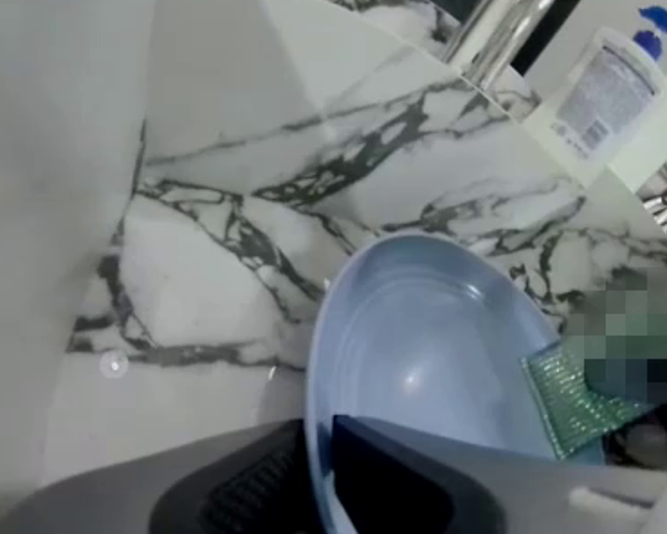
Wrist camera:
Can you tell how far point <235, 424> is from the camera (cm)?
9.5 cm.
Could you estimate how far point <465, 294> is from the camera (cm)?
18.9 cm.
From the camera, how far is the plate located at <426, 356> (cm)?
15.3 cm.
Answer this for the image: point <161, 410> closer to the camera than point <314, 278>? Return a boolean.
True
Range to point <386, 341> (cm)?
14.4 cm.
depth from camera for point <485, 219>
Report lengths in cm.
24.2 cm.
Report the depth value at point <157, 421>. Report lengths in cm.
8.2 cm.
